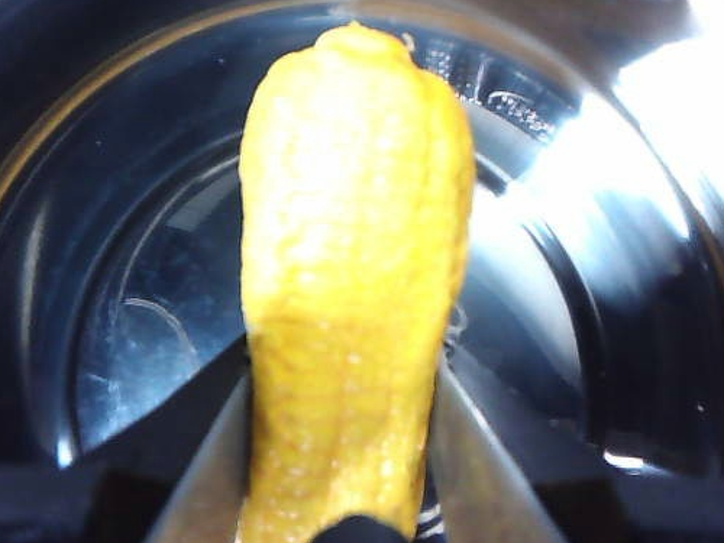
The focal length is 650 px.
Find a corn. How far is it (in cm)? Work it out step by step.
Location: (346, 312)
Edge pixels: (242, 295), (455, 300)
Size in pixels = √((455 − 242)² + (300 − 295)²) = 213 px
Actual size ≈ 3.4 cm
Distance = focal length × actual size / size in pixels = 650 × 3.4 / 213 = 10.4 cm
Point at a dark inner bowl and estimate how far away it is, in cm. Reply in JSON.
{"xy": [64, 252], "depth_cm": 16.4}
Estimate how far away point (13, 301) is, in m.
0.159
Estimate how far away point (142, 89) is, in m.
0.150
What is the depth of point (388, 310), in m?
0.102
